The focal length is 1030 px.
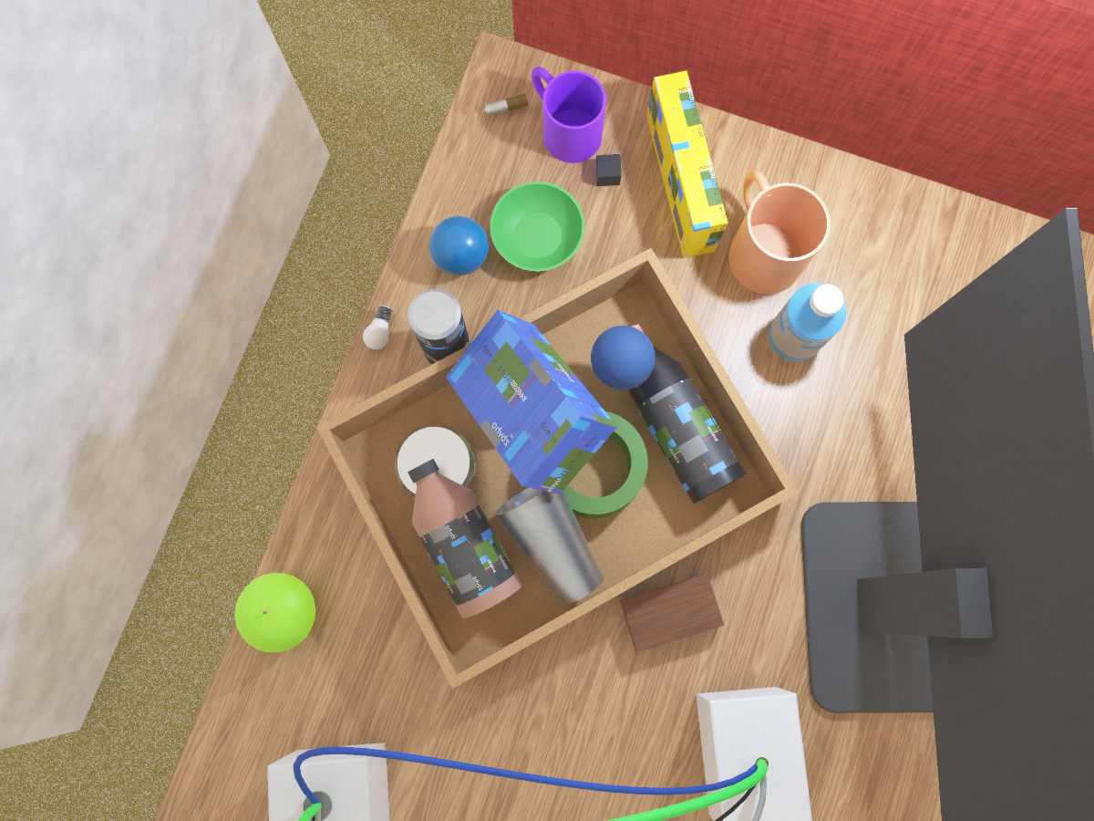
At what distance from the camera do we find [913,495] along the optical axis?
44.10 inches

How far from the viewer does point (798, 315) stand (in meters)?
1.050

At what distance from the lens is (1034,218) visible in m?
1.182

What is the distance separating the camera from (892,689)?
107.1 cm

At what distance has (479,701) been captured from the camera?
1.079m

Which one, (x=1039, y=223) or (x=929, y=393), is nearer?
(x=929, y=393)

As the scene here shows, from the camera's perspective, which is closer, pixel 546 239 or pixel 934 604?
pixel 934 604

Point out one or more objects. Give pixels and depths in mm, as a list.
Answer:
- block [672,612]: 1068 mm
- battery [506,105]: 1195 mm

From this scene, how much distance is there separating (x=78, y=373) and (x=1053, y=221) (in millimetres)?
1094

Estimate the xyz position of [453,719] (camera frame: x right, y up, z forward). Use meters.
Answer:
(-0.098, -0.324, 1.075)

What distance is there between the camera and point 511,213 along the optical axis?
1.171 metres

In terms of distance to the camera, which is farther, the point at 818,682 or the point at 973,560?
the point at 818,682

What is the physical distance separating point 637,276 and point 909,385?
312 millimetres

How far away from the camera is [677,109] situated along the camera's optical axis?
1111mm

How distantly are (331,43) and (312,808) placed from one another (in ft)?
4.712

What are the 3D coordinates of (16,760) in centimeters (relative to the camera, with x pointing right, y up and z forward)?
(-85.4, -56.3, 165.3)

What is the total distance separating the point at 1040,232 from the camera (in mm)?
737

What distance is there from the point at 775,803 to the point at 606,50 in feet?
3.199
